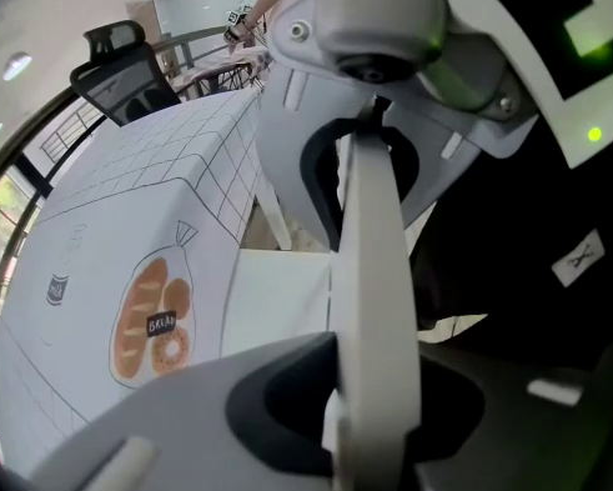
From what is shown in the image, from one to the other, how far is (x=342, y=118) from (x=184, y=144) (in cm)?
32.7

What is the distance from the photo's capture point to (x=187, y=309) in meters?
0.232

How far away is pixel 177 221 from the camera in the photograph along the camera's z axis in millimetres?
219

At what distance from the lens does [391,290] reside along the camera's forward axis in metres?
0.066

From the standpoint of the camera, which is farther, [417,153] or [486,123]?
[417,153]

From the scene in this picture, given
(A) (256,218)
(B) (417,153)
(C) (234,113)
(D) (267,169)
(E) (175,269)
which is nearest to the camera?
(B) (417,153)

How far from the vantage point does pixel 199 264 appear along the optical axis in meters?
0.261

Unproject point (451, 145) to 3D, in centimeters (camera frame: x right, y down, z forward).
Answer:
(5.6, -4.0, 5.4)

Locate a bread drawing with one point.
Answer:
[152, 321]

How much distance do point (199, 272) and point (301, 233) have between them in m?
0.801

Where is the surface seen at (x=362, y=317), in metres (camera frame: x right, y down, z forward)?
(0.019, 0.026, 0.062)

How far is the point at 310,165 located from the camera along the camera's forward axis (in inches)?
3.07

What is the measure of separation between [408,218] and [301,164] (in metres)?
0.062

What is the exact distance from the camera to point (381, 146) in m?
0.096

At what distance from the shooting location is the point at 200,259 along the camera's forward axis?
264mm

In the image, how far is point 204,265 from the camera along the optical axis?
273 mm

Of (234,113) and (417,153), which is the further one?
(234,113)
